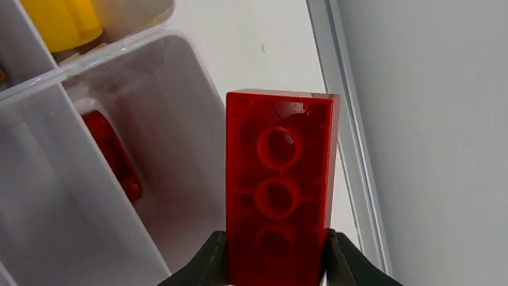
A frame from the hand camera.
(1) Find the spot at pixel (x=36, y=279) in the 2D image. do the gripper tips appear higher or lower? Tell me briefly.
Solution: The gripper tips are higher in the 2D image.
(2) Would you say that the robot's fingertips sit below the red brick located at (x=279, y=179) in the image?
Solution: Yes.
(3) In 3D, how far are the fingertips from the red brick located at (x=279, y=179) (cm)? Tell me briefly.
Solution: The red brick located at (x=279, y=179) is 3.3 cm away.
